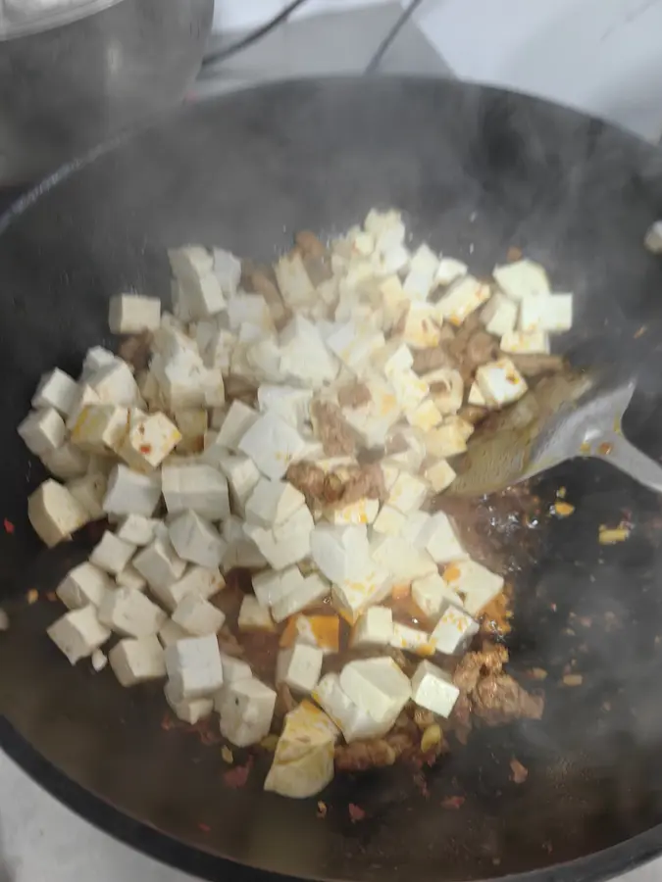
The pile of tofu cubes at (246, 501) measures 8.7 inches across.
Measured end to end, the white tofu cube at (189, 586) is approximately 1.1 inches.
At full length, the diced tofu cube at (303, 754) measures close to 1.4 inches.
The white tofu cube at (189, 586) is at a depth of 17.4 inches.
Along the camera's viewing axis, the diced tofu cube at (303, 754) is 16.0 inches out.
